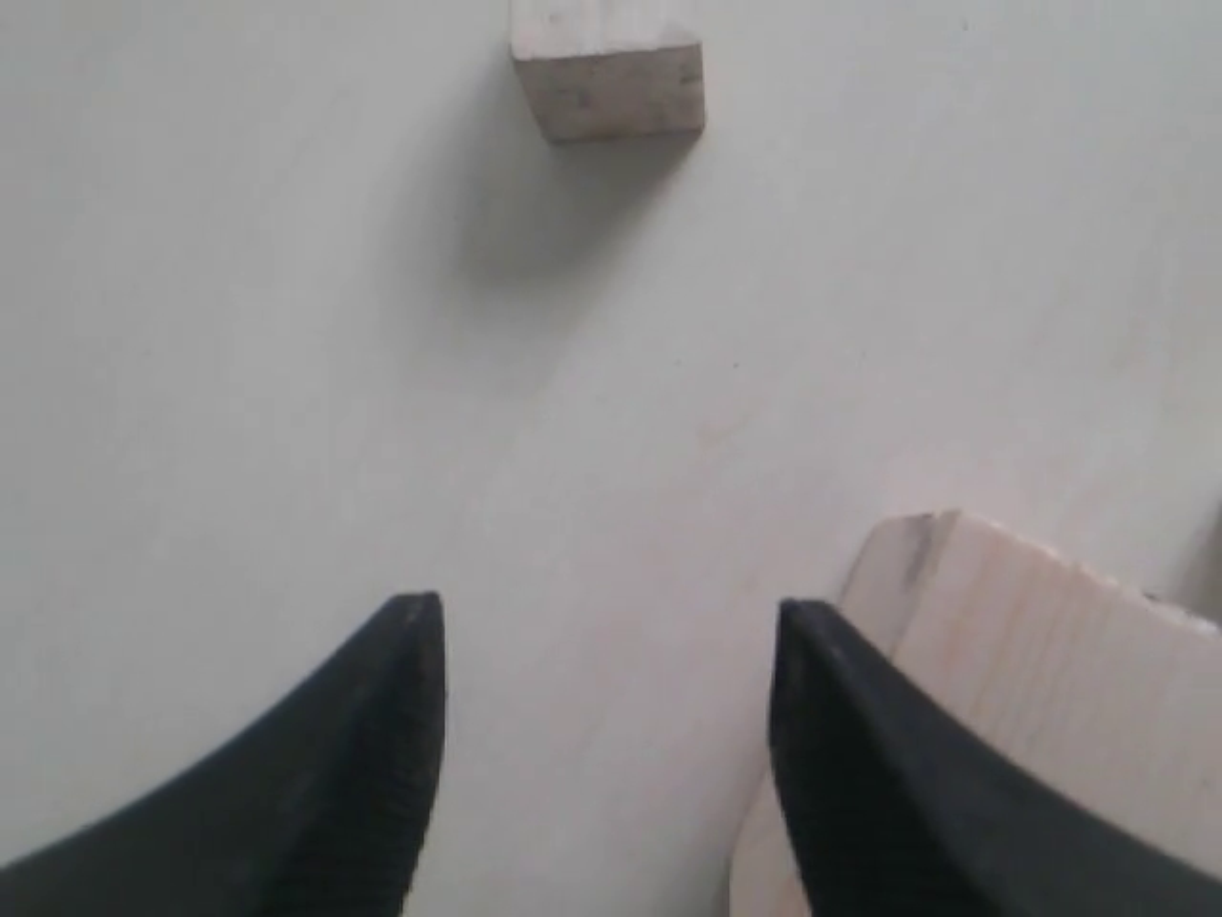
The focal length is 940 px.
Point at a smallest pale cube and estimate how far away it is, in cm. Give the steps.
Position in the image: (608, 67)
Opposite edges: (518, 71), (701, 71)
Size in the image = 701 - 518 = 183 px
True size: about 3.8 cm
Distance = focal length * true size / size in the image = 940 * 3.8 / 183 = 19.5 cm
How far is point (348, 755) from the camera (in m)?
0.081
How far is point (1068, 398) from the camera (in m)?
0.208
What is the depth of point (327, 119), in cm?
23.6
